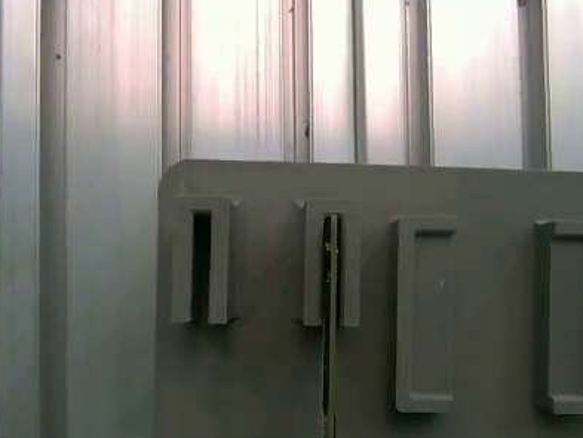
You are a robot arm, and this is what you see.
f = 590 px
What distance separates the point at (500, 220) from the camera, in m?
0.188m
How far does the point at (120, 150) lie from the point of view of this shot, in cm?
19.3cm
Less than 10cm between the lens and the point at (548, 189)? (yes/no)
No
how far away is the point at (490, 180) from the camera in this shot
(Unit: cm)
18.9cm
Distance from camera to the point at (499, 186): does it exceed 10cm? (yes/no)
Yes
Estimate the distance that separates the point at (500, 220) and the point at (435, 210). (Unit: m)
0.021m
